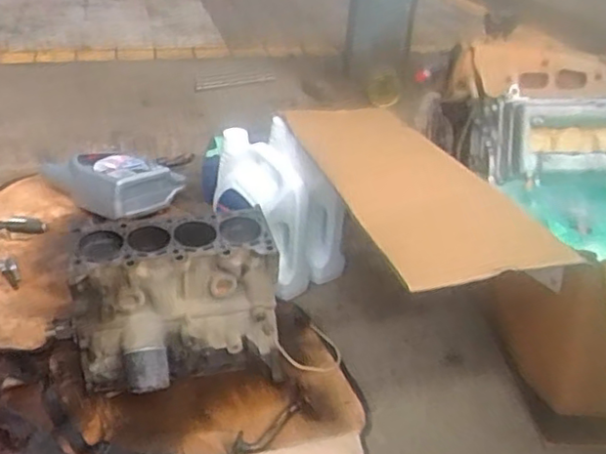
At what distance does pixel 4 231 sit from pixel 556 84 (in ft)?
4.144

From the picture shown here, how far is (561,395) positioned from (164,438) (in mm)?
602

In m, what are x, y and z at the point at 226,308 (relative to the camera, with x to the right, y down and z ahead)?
(-0.128, 0.134, 1.039)

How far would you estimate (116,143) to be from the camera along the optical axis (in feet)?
5.995

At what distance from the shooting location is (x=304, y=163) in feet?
4.029

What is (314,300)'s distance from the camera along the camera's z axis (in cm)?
129.3

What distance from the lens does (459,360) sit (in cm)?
115.7

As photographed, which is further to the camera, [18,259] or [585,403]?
[18,259]

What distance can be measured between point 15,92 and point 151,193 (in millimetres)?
775

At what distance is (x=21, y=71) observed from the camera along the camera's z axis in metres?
2.097

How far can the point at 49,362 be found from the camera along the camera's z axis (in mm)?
1075

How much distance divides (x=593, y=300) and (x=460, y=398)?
0.290 metres

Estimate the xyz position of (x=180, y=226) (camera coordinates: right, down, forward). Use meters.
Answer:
(-0.200, -0.002, 1.020)

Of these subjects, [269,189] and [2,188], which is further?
[2,188]

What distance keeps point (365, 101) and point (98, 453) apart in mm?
1590

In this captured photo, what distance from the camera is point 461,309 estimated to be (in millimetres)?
1198

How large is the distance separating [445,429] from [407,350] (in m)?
0.184

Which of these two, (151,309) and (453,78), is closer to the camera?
(151,309)

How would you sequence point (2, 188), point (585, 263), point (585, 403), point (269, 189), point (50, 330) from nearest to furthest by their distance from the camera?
point (585, 263) < point (585, 403) < point (50, 330) < point (269, 189) < point (2, 188)

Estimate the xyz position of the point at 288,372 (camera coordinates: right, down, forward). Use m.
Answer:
(-0.025, 0.243, 1.053)

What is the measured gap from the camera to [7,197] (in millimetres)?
1506

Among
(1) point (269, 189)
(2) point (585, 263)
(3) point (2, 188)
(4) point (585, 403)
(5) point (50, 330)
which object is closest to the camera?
(2) point (585, 263)

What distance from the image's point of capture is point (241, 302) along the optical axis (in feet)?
3.397
